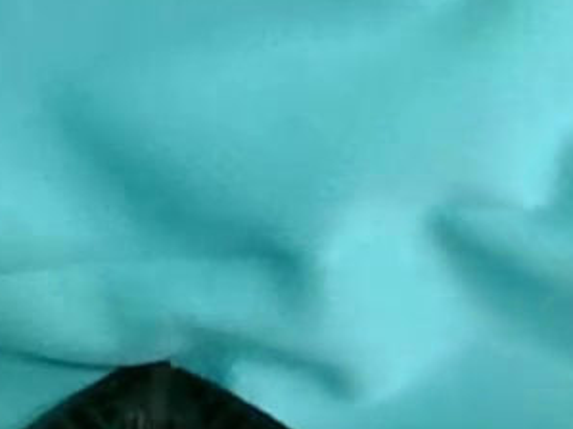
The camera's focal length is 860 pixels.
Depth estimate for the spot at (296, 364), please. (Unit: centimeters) 13.2
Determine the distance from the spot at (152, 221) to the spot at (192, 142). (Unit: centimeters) 1.4
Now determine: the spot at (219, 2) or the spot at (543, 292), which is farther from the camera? spot at (543, 292)
